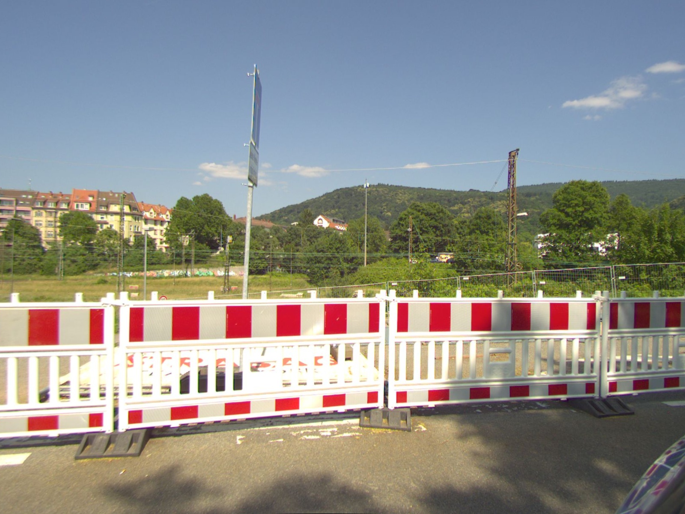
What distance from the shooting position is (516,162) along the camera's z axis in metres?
35.0

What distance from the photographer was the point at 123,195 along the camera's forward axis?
66.6 m

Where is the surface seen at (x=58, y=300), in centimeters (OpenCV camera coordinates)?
(-3937, 575, 5747)

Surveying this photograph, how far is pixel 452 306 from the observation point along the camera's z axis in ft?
81.2

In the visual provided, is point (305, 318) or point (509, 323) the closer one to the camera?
point (509, 323)

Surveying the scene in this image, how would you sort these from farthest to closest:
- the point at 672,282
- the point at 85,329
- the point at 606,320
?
the point at 85,329 → the point at 672,282 → the point at 606,320

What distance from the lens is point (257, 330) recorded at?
22.3m

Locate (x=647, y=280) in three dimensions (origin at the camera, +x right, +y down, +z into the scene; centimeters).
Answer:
(1760, 132, 2523)

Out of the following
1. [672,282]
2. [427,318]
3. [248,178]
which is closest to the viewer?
[248,178]

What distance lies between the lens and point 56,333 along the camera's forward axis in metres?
26.4

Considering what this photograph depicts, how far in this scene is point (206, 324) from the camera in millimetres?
25352

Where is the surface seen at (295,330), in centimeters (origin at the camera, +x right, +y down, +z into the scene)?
(-237, 349, 2103)

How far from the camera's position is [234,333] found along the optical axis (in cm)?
2165

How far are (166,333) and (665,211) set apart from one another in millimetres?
29969

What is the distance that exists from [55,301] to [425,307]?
54.2 meters

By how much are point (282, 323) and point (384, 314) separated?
589cm

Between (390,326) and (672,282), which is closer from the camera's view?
(390,326)

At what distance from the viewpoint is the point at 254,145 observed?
348cm

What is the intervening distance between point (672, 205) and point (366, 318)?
19.6 m

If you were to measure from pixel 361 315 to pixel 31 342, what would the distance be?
19366 millimetres

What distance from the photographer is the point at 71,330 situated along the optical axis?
1045 inches

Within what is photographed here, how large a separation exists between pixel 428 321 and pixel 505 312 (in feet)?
13.8

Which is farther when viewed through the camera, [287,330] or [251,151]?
[287,330]
